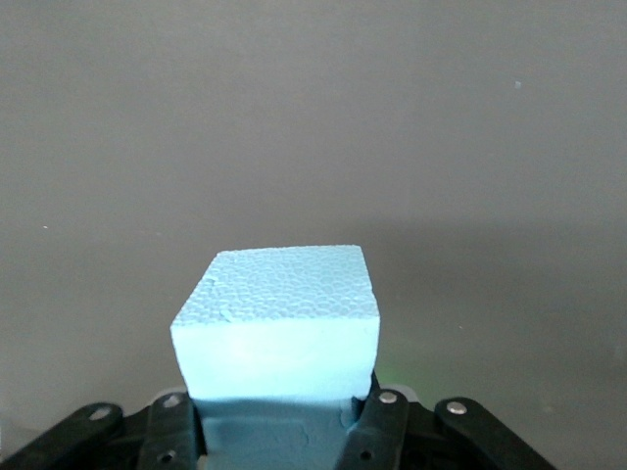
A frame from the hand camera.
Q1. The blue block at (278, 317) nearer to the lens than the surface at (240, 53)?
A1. yes

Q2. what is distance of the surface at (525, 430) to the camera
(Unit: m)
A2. Somewhere near 0.663m.

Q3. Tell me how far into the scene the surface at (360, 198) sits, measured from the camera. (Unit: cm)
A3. Close to 54.7cm.

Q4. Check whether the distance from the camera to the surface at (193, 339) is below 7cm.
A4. no

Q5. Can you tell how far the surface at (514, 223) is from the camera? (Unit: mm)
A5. I'd estimate 544mm.

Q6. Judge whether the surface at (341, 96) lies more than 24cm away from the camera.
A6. yes

